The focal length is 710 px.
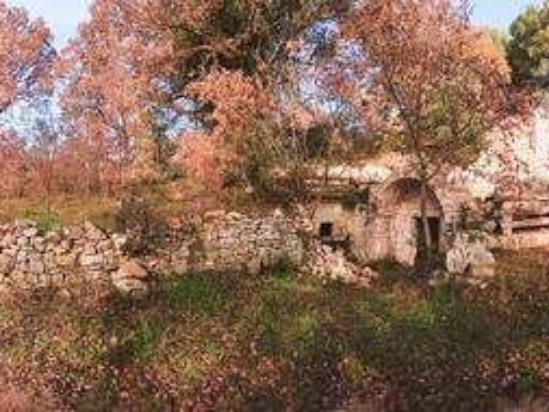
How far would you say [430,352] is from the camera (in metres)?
10.6

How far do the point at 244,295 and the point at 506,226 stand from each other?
9492 millimetres

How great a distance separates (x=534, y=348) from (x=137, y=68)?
14.5 metres

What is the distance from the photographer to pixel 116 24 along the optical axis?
2169 centimetres

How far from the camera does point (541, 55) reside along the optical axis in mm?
36434

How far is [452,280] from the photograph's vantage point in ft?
48.8

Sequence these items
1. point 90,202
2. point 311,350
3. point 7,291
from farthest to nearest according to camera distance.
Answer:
1. point 90,202
2. point 7,291
3. point 311,350

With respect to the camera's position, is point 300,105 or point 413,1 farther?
point 300,105

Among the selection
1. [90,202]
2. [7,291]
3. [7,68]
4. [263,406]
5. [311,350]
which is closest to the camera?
[263,406]

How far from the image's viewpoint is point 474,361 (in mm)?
10316

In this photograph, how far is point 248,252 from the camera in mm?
16174

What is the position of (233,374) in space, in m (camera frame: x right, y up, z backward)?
(-0.58, -2.39, -10.11)

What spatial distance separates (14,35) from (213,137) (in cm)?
1359

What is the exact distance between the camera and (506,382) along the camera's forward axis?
9.50 m

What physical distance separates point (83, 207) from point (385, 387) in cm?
963

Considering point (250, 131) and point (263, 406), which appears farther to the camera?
point (250, 131)

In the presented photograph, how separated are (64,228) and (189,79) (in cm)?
947

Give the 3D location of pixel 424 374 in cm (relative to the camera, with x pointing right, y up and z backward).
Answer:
(213, -239, -991)

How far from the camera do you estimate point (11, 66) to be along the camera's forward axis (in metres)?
27.4

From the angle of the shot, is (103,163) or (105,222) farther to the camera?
(103,163)

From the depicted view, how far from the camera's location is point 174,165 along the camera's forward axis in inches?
797

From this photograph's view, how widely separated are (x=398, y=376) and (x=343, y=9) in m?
14.8

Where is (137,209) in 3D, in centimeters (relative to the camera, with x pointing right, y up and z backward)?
(-290, -7, -1526)
